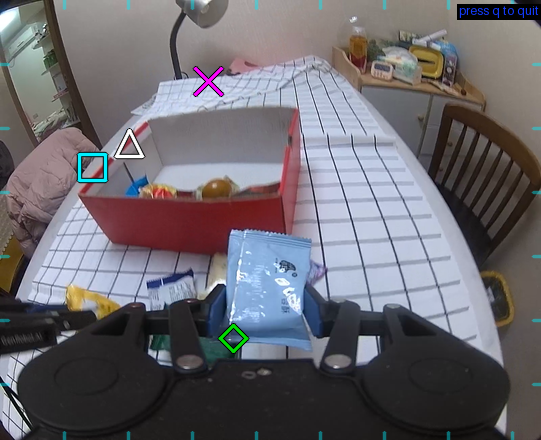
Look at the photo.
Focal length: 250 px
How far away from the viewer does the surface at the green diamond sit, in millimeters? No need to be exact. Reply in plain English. 116 mm, roughly.
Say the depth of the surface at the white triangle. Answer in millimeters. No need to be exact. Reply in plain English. Depth: 369 mm.
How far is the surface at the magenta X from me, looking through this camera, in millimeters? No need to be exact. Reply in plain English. Roughly 792 mm from the viewpoint.
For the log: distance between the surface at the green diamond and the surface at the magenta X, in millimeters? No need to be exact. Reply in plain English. About 922 mm, straight-line.
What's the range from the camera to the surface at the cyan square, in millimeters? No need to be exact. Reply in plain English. Approximately 556 mm.
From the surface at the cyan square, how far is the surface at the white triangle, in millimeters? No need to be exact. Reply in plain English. Somewhere around 304 mm.
